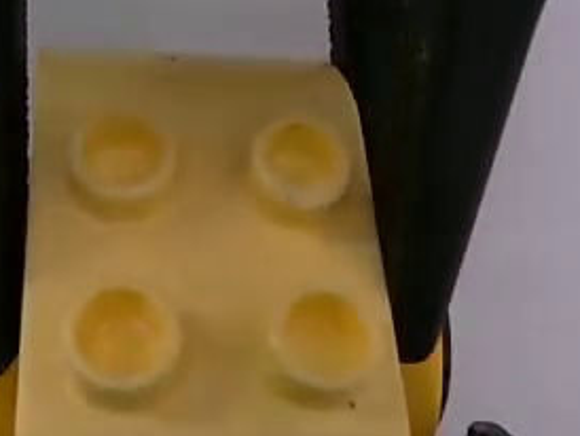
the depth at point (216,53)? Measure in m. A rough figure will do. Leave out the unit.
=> 0.15
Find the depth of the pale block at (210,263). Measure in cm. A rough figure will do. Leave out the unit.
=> 7
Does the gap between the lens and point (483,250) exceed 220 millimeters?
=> No.
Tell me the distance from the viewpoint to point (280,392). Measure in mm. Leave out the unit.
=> 72
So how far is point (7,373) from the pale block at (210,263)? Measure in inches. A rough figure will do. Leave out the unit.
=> 1
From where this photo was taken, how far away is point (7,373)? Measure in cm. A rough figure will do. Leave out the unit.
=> 8
